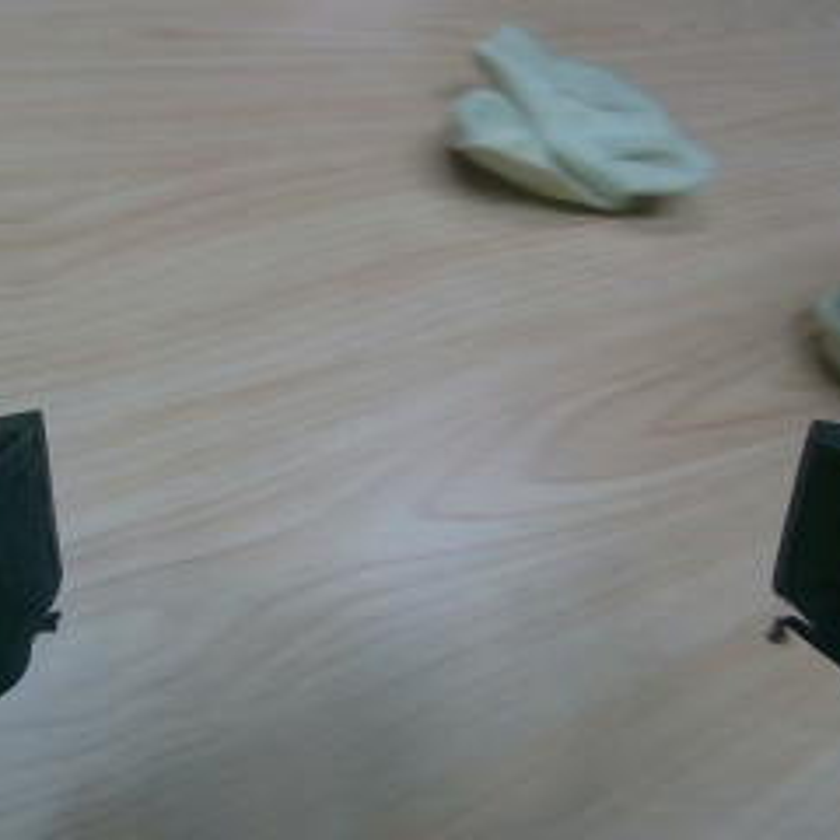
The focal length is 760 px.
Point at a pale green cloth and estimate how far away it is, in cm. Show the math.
Pixel: (565, 131)
Endpoints: (484, 90), (689, 188)
Size in the image = sqrt((689 - 484)^2 + (188 - 90)^2) = 227 px
Real size ≈ 7.6 cm
Distance = focal length * real size / size in the image = 760 * 7.6 / 227 = 25.4 cm
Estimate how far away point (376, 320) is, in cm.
19.4
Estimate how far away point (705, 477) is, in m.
0.18
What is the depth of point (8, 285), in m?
0.18
